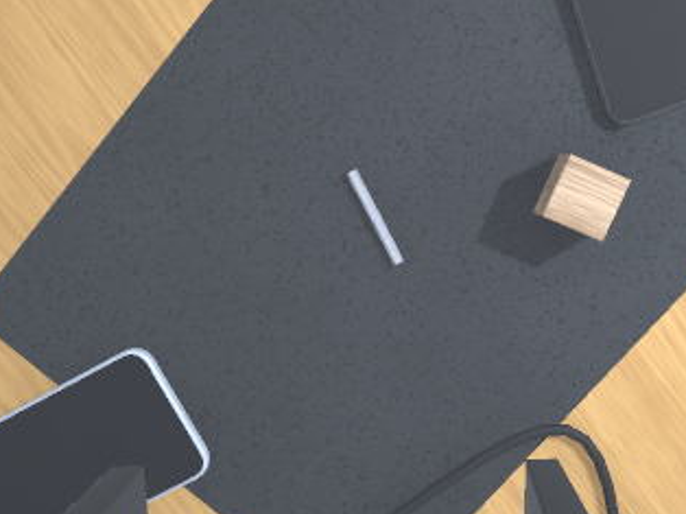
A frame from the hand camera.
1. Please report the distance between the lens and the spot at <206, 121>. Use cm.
42.1 cm
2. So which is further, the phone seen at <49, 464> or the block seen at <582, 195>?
The phone
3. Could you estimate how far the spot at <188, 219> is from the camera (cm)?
42.8 cm
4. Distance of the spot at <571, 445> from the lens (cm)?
42.4 cm
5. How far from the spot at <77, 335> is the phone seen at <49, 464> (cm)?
7.0 cm
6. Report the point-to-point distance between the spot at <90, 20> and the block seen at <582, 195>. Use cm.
25.3 cm
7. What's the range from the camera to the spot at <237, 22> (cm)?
41.5 cm
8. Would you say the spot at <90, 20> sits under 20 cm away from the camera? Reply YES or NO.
NO
